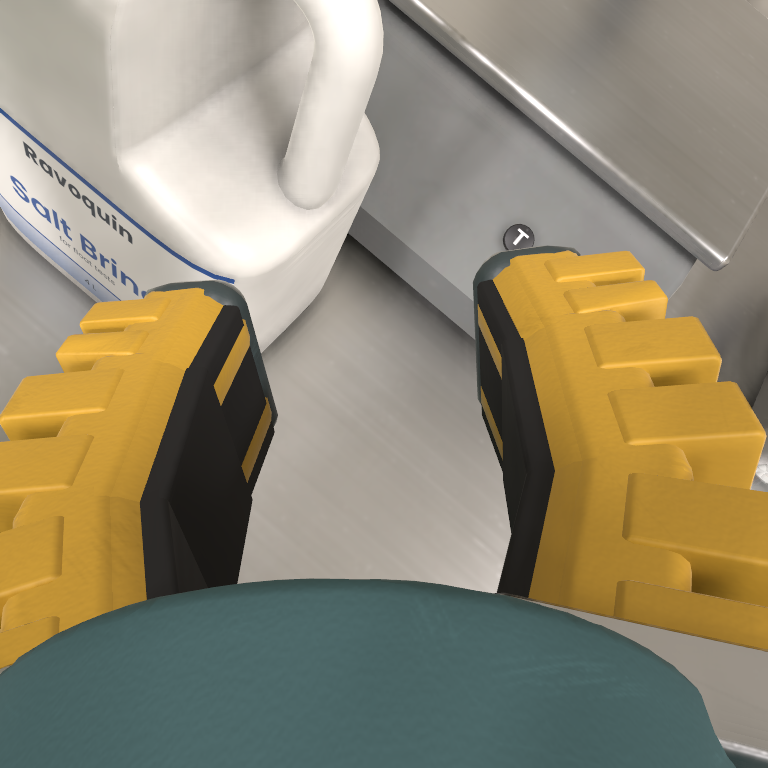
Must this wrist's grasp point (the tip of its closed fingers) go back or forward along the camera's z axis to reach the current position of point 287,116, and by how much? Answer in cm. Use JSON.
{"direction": "forward", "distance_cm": 18.0}

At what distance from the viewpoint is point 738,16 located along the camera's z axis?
0.49m

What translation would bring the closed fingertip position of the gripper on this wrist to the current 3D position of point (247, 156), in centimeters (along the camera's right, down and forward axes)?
(-5.2, -9.1, 16.8)

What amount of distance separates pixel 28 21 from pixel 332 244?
158 mm

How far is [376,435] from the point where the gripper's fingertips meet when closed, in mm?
289

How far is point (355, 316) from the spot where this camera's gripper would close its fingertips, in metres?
0.32

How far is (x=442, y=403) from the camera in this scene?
1.401 ft

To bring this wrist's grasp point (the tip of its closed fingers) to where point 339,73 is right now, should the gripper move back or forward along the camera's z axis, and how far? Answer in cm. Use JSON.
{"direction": "forward", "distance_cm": 11.3}

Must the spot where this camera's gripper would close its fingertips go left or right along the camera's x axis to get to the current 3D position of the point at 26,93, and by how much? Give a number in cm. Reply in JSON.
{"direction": "left", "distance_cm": 13.0}

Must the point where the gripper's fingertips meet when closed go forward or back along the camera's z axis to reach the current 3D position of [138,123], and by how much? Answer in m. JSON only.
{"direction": "forward", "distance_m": 0.130}

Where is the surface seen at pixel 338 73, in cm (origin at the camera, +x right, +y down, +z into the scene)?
(-1.5, -10.2, 23.2)

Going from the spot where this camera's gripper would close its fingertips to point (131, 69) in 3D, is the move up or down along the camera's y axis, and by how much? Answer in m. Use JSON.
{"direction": "up", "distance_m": 0.099}

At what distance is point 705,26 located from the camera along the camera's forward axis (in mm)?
475

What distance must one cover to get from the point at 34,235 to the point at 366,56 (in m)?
0.22

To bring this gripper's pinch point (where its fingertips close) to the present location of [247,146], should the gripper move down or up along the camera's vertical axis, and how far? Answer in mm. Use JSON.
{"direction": "up", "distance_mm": 95}

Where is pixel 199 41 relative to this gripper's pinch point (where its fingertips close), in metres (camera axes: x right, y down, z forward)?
(-0.061, -0.117, 0.124)

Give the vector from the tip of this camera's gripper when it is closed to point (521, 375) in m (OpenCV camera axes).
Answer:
(0.021, 0.000, -0.027)

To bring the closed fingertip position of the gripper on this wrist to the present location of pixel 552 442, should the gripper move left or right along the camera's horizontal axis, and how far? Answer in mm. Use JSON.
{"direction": "right", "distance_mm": 22}

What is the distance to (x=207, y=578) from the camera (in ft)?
0.30

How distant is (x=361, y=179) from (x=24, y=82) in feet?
0.45
